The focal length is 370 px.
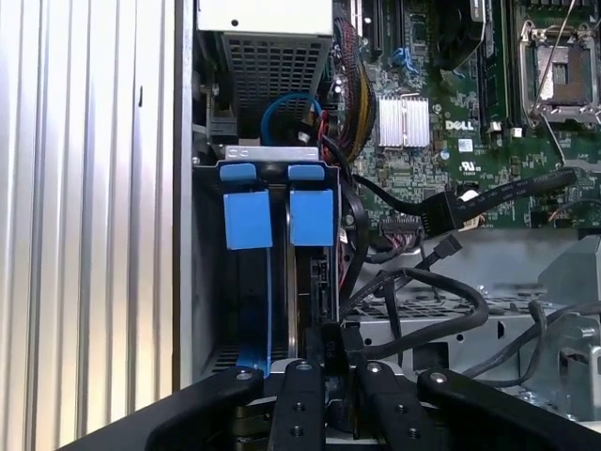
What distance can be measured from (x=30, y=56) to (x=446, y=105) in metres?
0.365

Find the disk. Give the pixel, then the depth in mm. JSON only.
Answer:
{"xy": [311, 218], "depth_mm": 175}

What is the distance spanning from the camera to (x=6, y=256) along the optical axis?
0.304 meters

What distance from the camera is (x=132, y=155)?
1.058ft

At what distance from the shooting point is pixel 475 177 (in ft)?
1.075

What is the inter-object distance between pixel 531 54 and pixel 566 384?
28.9cm

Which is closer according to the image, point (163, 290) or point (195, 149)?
point (195, 149)

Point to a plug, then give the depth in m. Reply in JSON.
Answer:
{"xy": [331, 336], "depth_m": 0.151}

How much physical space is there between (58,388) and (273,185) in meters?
0.269

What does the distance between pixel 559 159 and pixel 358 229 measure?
24.7cm

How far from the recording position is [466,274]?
334mm

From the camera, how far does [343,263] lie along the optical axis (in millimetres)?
228

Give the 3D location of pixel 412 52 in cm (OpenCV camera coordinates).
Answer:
(9.9, -15.7, 32.7)

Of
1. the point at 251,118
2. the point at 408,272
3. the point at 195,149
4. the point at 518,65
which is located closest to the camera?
the point at 195,149

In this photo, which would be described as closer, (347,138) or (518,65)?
(347,138)

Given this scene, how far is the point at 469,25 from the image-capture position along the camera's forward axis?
26.0 centimetres

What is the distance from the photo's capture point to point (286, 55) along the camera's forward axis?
0.630 feet

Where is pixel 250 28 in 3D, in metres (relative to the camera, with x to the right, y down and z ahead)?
(-0.023, -0.091, 0.168)

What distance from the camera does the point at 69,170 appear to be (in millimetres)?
314
